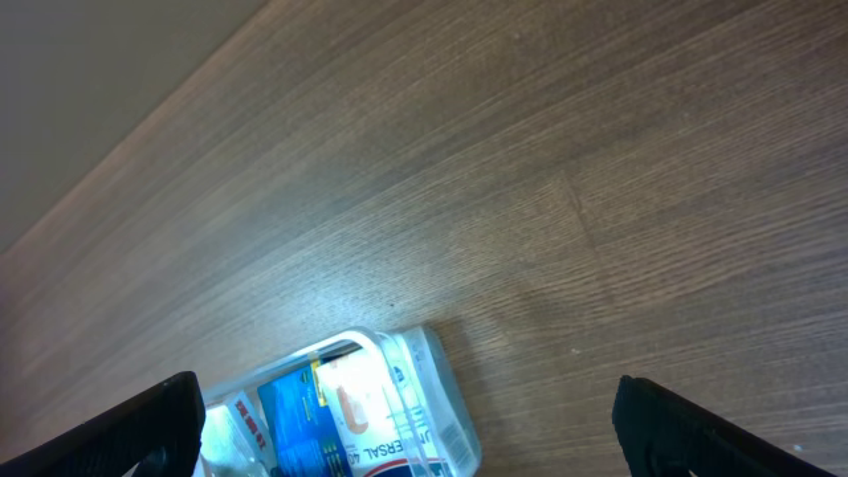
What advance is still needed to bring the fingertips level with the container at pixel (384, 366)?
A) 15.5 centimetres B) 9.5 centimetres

A

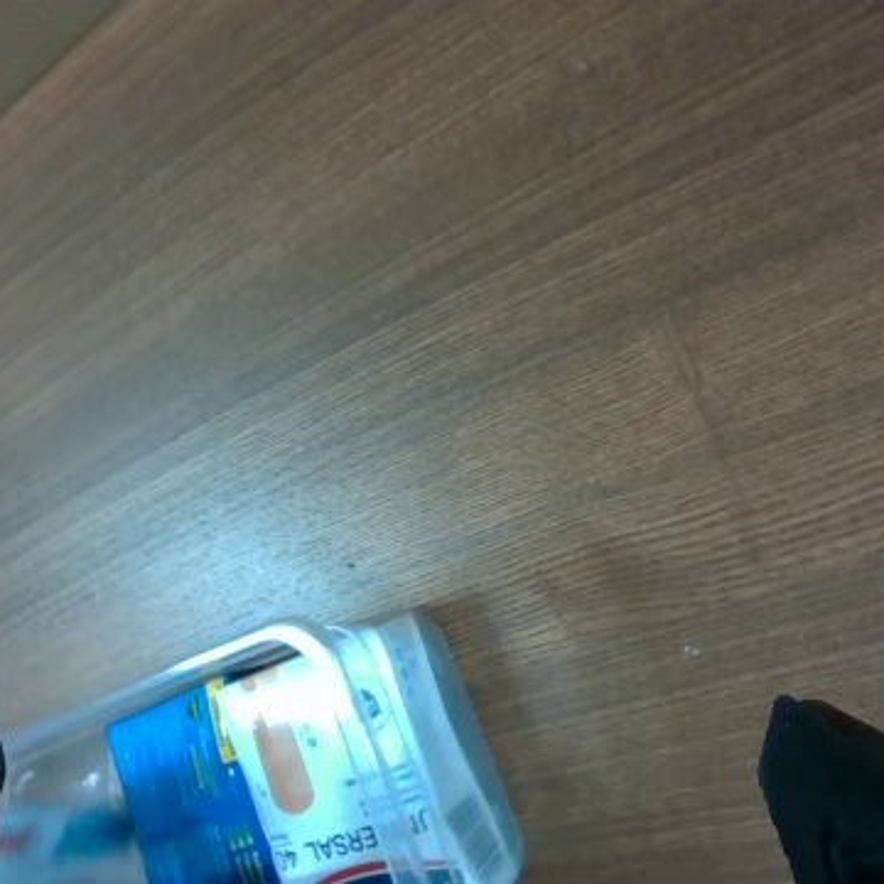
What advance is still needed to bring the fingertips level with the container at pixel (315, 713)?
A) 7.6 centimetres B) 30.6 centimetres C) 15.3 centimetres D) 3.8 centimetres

C

